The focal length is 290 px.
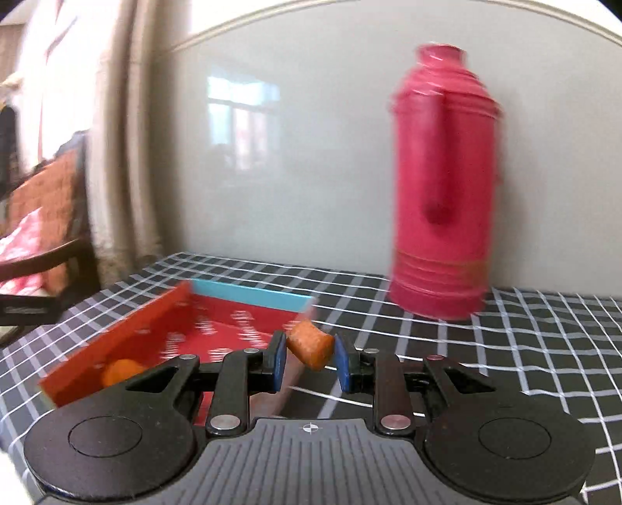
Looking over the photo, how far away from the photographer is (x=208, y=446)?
48mm

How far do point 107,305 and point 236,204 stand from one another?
338 mm

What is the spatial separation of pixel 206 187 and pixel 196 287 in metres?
0.35

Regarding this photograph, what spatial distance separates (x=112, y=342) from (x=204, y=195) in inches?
18.39

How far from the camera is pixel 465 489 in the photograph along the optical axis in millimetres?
34

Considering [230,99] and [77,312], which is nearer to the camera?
[77,312]

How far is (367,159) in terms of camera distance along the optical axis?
47.4 centimetres

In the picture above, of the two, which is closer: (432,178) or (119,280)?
(432,178)

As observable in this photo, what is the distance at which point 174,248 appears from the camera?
0.72 meters

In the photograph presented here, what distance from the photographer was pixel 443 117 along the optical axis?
26.1 centimetres

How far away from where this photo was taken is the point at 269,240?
0.60 m

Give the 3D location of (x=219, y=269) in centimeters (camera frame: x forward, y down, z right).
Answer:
(55.5, 0.1, -17.7)

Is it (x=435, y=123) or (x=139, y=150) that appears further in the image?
(x=139, y=150)

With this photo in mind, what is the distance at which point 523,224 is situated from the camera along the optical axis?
1.302 ft

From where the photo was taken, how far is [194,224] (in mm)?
673

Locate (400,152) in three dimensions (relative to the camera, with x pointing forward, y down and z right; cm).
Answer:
(33.7, -14.9, 11.5)

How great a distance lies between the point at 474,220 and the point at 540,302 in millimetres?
214

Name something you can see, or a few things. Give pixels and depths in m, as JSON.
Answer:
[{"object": "red box", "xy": [127, 338], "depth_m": 0.259}, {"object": "round orange fruit", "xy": [123, 371], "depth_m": 0.215}]
